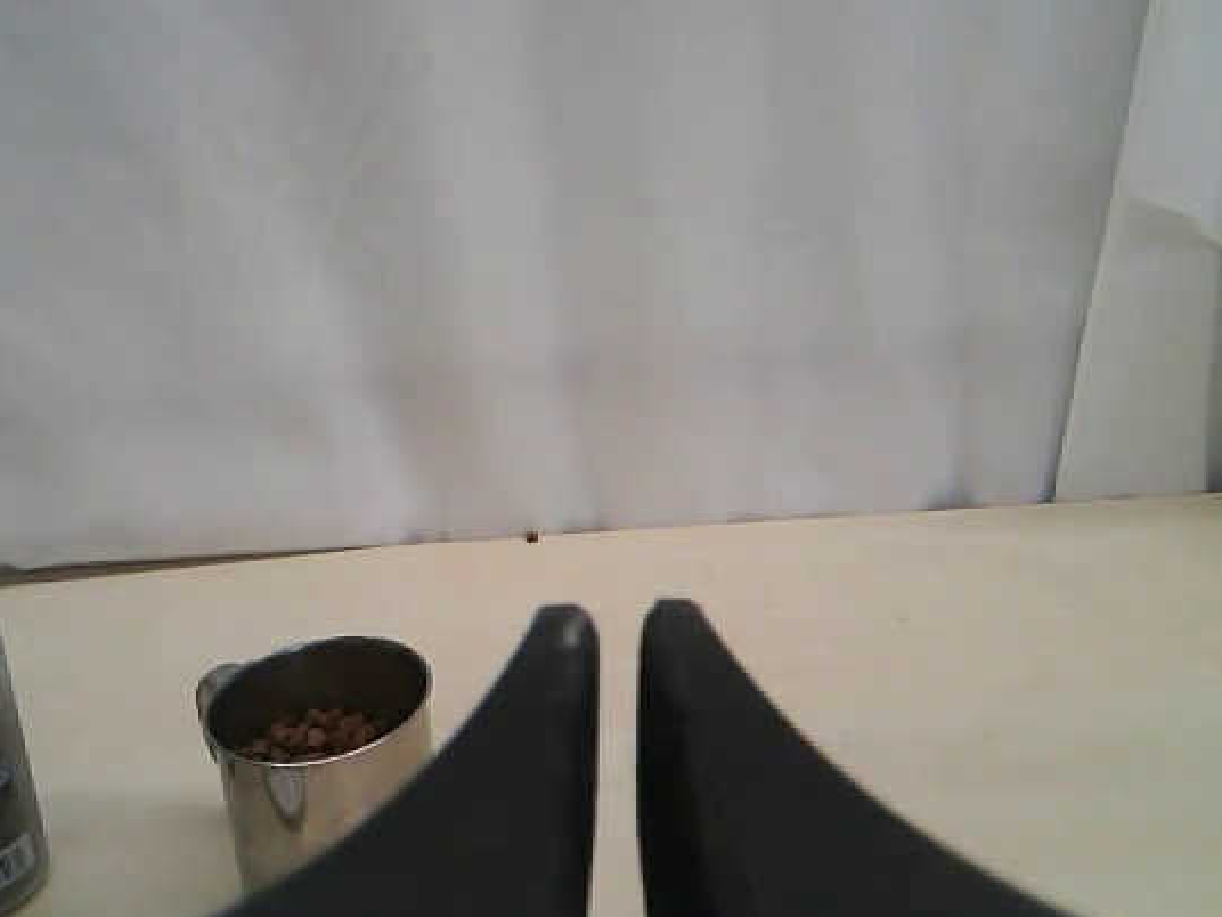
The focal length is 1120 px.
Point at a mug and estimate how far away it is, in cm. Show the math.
Location: (290, 808)
Edge pixels: (222, 780), (430, 726)
Size in pixels = sqrt((430 - 222)^2 + (780 - 726)^2) = 215 px
Real size: about 7.3 cm
Distance from the camera = focal length * real size / size in pixels = 1120 * 7.3 / 215 = 38.0 cm
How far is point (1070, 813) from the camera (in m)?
0.458
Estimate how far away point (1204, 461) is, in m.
0.759
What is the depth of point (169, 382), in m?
0.674
